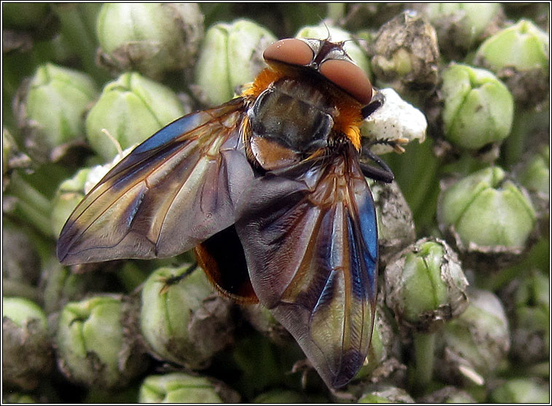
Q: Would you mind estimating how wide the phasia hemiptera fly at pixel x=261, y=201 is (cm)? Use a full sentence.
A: Side to side, the width of the phasia hemiptera fly at pixel x=261, y=201 is about 1.0 cm.
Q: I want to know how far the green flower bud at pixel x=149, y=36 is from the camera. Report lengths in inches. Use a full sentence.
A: The green flower bud at pixel x=149, y=36 has a depth from the camera of 2.0 in.
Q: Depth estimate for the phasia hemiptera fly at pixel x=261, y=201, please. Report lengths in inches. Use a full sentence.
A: Seen from the camera, the phasia hemiptera fly at pixel x=261, y=201 lies at a depth of 1.7 in.
